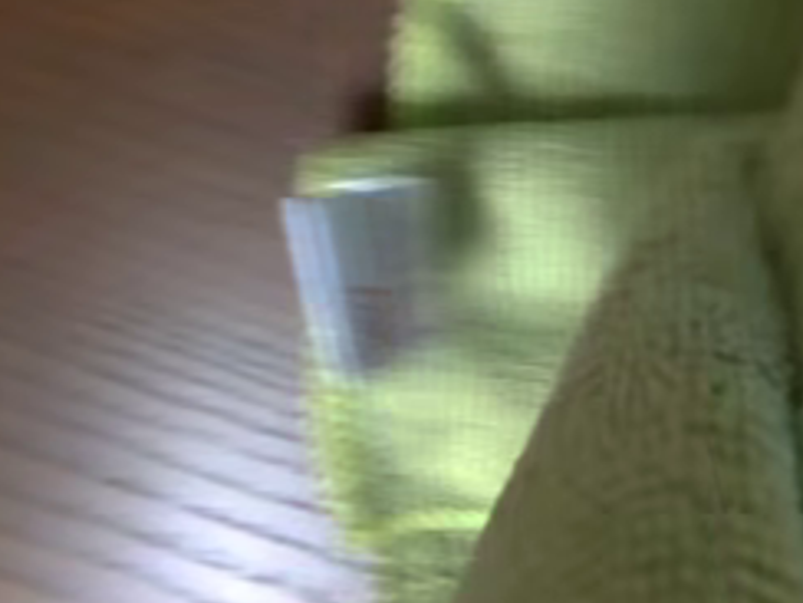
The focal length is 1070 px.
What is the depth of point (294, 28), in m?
0.15
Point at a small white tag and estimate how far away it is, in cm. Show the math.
Pixel: (360, 225)
Edge pixels: (357, 182), (357, 373)
Size in the image = 373 - 182 = 191 px
True size ≈ 2.8 cm
Distance from the camera = focal length × true size / size in the image = 1070 × 2.8 / 191 = 15.7 cm
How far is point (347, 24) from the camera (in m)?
0.15
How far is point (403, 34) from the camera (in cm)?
15.2
